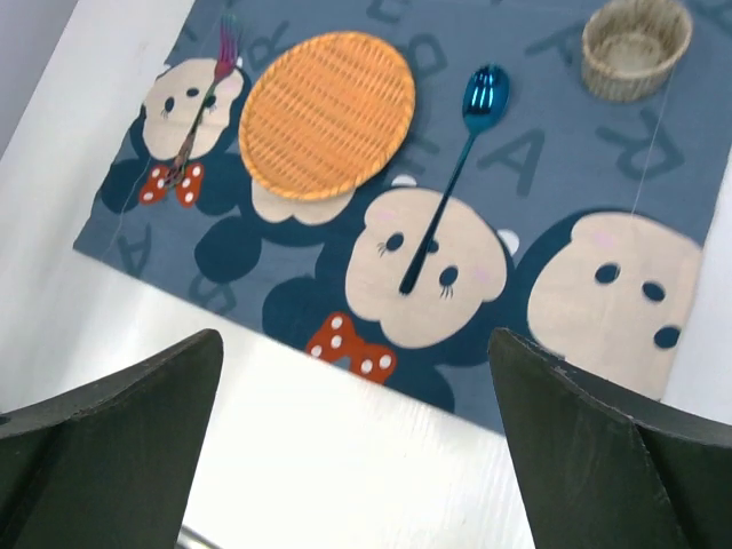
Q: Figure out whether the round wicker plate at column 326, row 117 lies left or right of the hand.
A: Left
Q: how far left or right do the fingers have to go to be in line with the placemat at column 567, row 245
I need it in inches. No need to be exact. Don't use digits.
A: Six inches right
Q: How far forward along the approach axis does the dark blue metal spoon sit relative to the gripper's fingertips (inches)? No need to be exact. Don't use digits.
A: Eleven inches
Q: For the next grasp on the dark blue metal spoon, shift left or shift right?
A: Right
